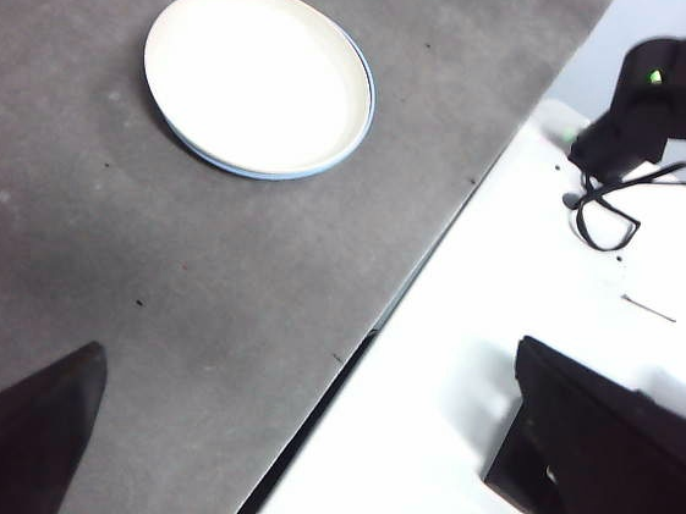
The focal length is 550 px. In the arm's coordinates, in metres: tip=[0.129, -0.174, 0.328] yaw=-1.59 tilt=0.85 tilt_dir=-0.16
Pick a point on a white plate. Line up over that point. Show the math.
White plate: at (259, 79)
Going straight down, the gripper lands at: (247, 461)
Gap right in the picture: about -0.006 m, after correcting for the viewing angle (in raw pixels, the point is right of the landing spot)
Gap up in the picture: about 0.327 m
Picture right, in the arm's axes = (cos(yaw), sin(yaw)) = (cos(-1.59), sin(-1.59)) = (-0.019, -1.000)
Picture up, in the arm's axes = (-sin(yaw), cos(yaw)) = (1.000, -0.019)
Move = gap right * picture right + gap up * picture up = -0.006 * (-0.019, -1.000) + 0.327 * (1.000, -0.019) = (0.327, 0.000) m
Goal = tip + move = (0.129, -0.174) + (0.327, 0.000) = (0.456, -0.174) m
Distance to move = sqrt(0.327^2 + 0.000^2) = 0.327 m
Already lined up (within 0.02 m)? 0.327 >= 0.02, so no
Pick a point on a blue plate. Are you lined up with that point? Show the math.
Blue plate: at (268, 175)
Going straight down, the gripper lands at: (247, 461)
Gap right in the picture: about 0.005 m
Gap up in the picture: about 0.223 m
Picture right, in the arm's axes = (cos(yaw), sin(yaw)) = (cos(-1.59), sin(-1.59)) = (-0.019, -1.000)
Picture up, in the arm's axes = (-sin(yaw), cos(yaw)) = (1.000, -0.019)
Move = gap right * picture right + gap up * picture up = 0.005 * (-0.019, -1.000) + 0.223 * (1.000, -0.019) = (0.223, -0.009) m
Goal = tip + move = (0.129, -0.174) + (0.223, -0.009) = (0.352, -0.183) m
Distance to move = sqrt(0.223^2 + (-0.009)^2) = 0.223 m
Lined up (within 0.02 m)? 0.223 >= 0.02, so no
